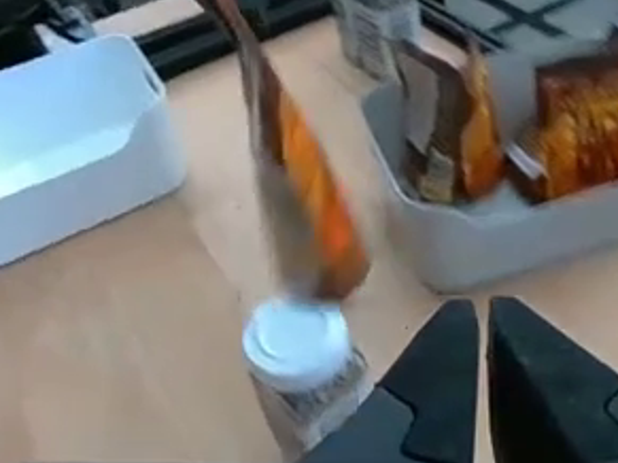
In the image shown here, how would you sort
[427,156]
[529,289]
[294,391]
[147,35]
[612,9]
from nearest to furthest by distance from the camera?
[294,391] → [529,289] → [427,156] → [147,35] → [612,9]

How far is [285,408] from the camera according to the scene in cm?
30.2

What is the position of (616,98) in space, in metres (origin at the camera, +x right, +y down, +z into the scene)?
(0.185, -0.080, 0.387)

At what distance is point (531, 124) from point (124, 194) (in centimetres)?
30.9

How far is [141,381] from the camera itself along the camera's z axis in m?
0.43

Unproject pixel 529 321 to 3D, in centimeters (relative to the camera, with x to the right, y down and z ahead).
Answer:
(3.0, 1.2, 9.0)

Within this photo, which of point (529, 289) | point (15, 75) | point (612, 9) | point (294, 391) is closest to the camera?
point (294, 391)

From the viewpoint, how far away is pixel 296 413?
301mm

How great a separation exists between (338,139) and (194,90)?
0.578 ft

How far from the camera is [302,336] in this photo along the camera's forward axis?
0.969 feet

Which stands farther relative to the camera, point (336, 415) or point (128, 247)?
point (128, 247)

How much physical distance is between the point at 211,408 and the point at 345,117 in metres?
0.28

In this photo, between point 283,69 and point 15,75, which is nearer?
point 15,75

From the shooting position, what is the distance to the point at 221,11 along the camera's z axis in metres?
0.19

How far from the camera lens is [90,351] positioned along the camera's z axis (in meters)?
0.46

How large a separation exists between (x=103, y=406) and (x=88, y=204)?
0.17 meters

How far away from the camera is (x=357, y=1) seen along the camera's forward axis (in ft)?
1.93

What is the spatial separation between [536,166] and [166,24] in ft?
1.53

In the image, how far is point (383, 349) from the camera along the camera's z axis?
41.2 cm

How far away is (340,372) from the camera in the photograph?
297 mm

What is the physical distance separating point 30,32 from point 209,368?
0.37 m

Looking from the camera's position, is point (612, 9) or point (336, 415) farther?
point (612, 9)

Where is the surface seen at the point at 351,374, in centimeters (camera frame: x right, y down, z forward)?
(2.0, 6.3, 30.6)
